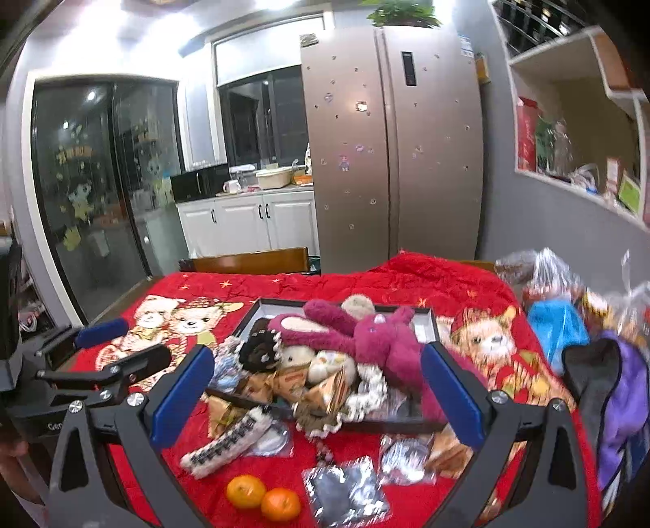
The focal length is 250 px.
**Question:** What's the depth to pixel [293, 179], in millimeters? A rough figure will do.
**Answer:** 1867 mm or so.

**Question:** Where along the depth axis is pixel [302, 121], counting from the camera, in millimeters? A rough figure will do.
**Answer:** 1847 mm from the camera.

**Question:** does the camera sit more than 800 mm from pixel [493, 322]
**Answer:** Nope.

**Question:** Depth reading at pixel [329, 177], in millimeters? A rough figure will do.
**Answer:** Close to 1207 mm.

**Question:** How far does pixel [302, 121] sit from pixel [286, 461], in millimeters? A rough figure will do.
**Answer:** Around 2207 mm, point to point.

